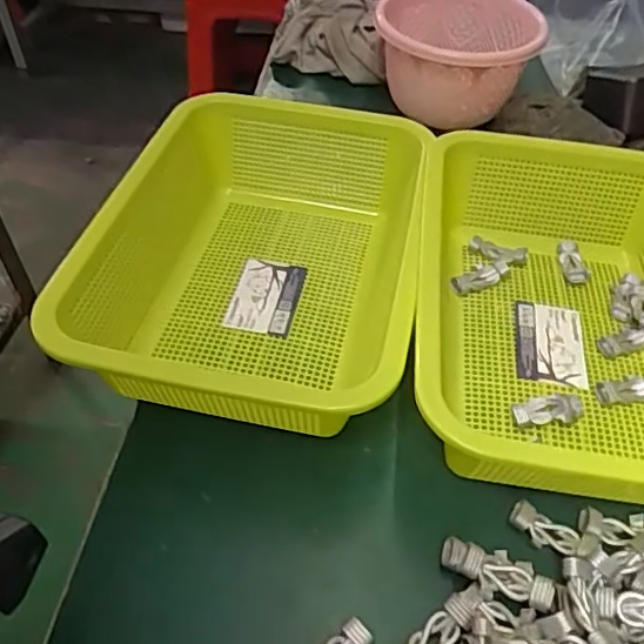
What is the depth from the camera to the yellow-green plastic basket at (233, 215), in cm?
42.5
